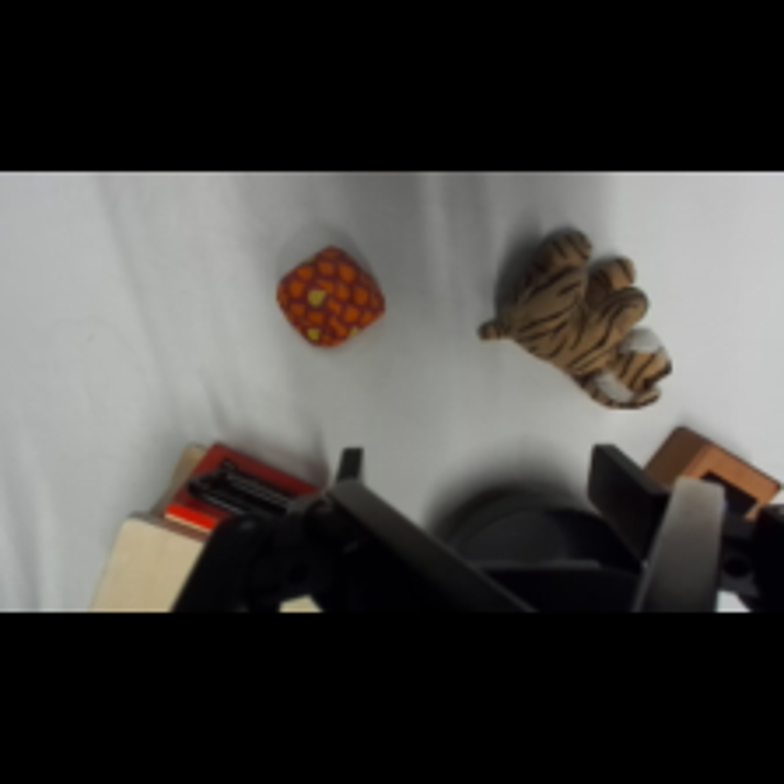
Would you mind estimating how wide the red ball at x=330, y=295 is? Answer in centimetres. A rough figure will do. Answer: 6 cm
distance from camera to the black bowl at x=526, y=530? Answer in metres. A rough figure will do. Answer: 0.39 m
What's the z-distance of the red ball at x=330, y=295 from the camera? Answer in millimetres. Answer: 268 mm
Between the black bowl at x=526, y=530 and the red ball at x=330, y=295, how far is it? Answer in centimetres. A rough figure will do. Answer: 28 cm
